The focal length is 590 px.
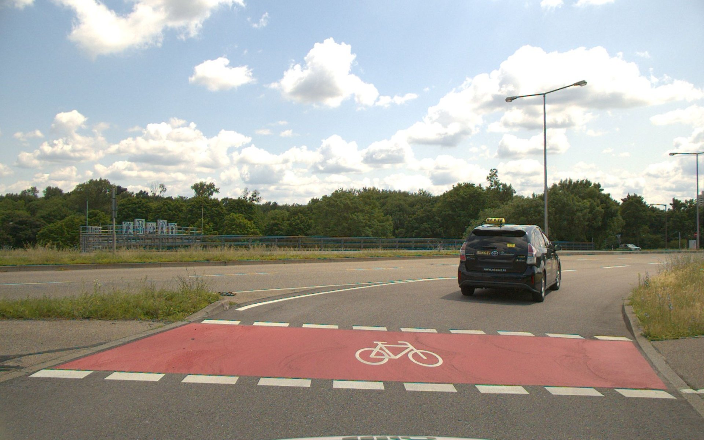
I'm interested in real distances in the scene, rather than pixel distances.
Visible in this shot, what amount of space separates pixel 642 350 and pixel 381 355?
11.9 feet

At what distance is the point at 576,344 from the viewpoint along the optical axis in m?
7.97

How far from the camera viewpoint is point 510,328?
356 inches

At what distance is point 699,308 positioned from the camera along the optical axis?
31.3 ft

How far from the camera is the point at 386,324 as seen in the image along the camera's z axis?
897cm

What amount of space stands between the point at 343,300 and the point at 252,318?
9.01 ft

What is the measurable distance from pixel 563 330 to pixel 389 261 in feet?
52.3

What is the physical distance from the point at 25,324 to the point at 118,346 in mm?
1633

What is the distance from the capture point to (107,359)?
619cm

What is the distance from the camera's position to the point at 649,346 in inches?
316

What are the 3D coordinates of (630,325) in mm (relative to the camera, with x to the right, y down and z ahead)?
(4498, 1707, 9775)

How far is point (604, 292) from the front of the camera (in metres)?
14.7

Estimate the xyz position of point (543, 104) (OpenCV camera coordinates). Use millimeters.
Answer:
(12346, -7061, 39297)

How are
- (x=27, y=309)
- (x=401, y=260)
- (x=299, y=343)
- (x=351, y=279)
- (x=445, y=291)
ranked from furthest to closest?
1. (x=401, y=260)
2. (x=351, y=279)
3. (x=445, y=291)
4. (x=27, y=309)
5. (x=299, y=343)

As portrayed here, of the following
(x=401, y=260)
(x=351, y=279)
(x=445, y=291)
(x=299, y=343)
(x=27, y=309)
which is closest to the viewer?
(x=299, y=343)

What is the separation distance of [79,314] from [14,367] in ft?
8.14

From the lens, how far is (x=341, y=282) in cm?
1483

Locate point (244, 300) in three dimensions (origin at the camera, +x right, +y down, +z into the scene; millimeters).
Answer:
(-2039, 1452, 10682)

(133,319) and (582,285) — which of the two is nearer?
(133,319)

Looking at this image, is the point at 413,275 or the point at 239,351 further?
the point at 413,275

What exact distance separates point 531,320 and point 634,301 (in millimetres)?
2962

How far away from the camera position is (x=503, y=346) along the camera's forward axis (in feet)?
25.2

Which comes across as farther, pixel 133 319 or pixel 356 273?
pixel 356 273
